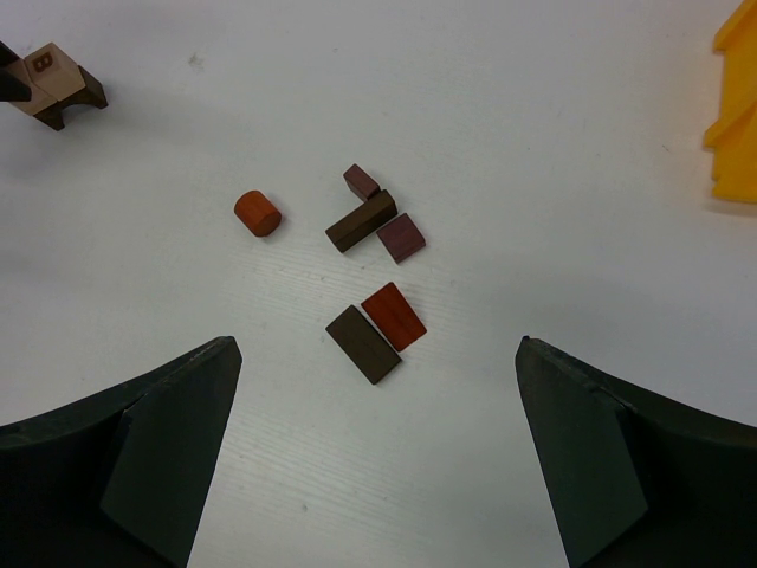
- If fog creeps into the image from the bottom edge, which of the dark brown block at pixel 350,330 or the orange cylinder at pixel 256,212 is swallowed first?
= the dark brown block
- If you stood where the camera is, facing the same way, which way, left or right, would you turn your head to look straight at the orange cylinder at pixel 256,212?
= left
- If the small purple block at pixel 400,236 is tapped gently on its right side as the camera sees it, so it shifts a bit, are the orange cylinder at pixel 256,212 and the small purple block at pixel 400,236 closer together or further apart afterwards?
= closer together
